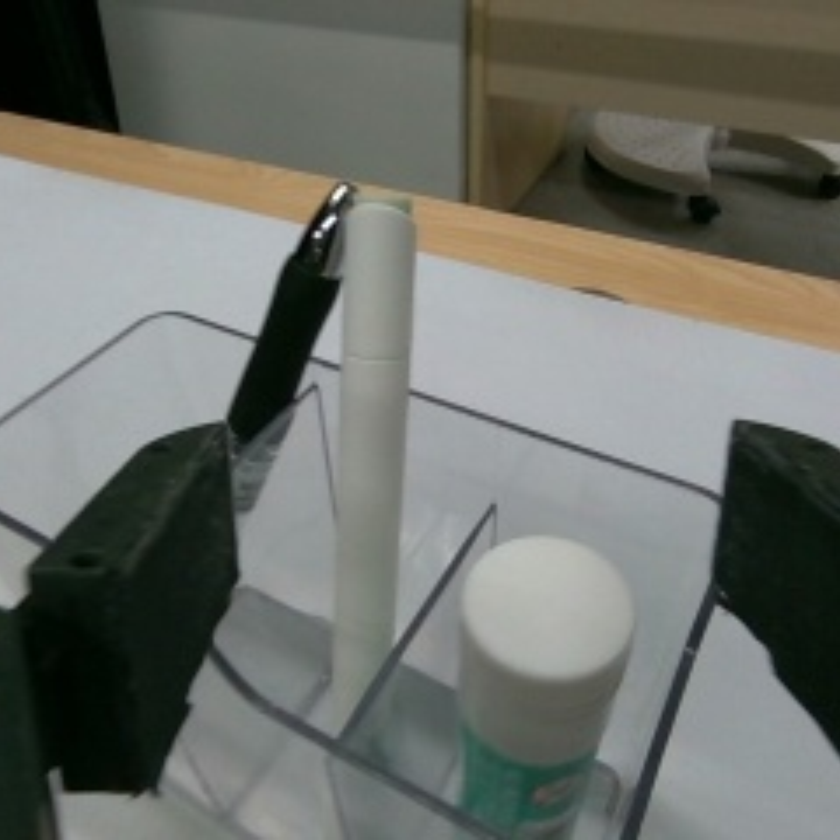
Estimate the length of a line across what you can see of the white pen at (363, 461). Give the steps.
Physical size: about 1.0 cm
Endpoints: (341, 461), (404, 462)
Size in the image = sqrt((404 - 341)^2 + (462 - 461)^2) = 63 px
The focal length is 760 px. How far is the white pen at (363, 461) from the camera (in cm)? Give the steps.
Depth = focal length * physical size / size in the image = 760 * 1.0 / 63 = 12.1 cm
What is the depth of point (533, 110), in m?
1.616
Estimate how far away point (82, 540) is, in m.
0.071
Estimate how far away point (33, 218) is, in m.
0.433
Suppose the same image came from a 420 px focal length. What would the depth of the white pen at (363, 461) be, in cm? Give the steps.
Depth = focal length * physical size / size in the image = 420 * 1.0 / 63 = 6.7 cm
